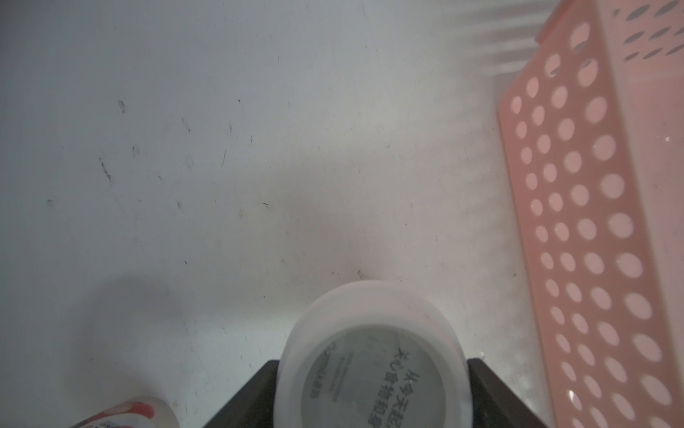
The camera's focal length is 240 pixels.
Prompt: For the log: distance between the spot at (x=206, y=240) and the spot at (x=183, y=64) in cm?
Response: 11.9

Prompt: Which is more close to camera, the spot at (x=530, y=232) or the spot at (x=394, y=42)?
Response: spot at (x=530, y=232)

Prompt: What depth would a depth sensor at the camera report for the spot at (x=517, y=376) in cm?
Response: 15.4

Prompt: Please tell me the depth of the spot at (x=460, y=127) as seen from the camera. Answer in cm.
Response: 16.8

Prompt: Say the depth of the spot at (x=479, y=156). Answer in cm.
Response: 16.6

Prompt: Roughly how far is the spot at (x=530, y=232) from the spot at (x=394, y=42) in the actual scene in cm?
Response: 15.3

